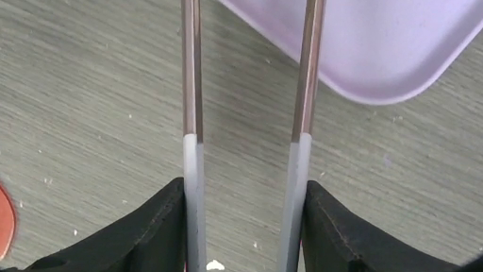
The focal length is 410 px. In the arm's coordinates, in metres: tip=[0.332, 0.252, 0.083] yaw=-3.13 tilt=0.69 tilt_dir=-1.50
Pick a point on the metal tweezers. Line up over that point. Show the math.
Metal tweezers: pixel (291, 261)
Spot straight below the gripper: (252, 148)
Gap right in the image ≈ 0.018 m
Gap up in the image ≈ -0.021 m
Image right, in the arm's axes = (cos(yaw), sin(yaw)) = (cos(-3.13), sin(-3.13)) = (-1.000, -0.012)
Image up, in the arm's axes = (-sin(yaw), cos(yaw)) = (0.012, -1.000)
Move = gap right * image right + gap up * image up = 0.018 * (-1.000, -0.012) + (-0.021) * (0.012, -1.000) = (-0.018, 0.021) m
New position = tip + move = (0.332, 0.252) + (-0.018, 0.021) = (0.314, 0.273) m
Distance to move = sqrt((-0.018)^2 + 0.021^2) = 0.028 m
Lined up before the move (within 0.02 m)? 0.028 >= 0.02, so no
